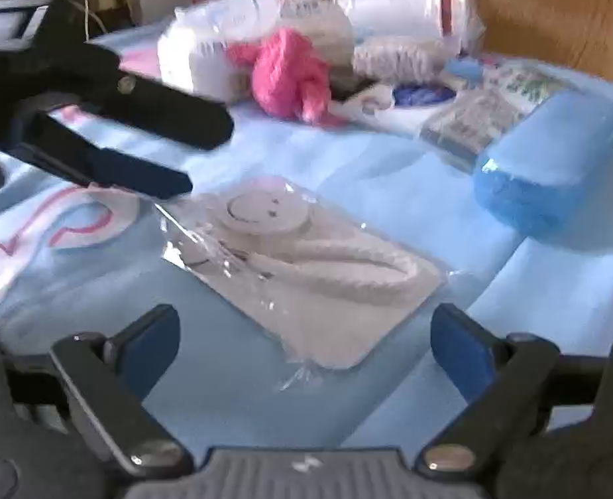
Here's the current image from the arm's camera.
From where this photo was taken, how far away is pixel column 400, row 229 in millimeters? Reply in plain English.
The distance between the lens and pixel column 400, row 229 is 208 mm.
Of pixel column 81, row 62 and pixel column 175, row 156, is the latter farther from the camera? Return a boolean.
True
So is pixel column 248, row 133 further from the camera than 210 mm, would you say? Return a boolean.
True
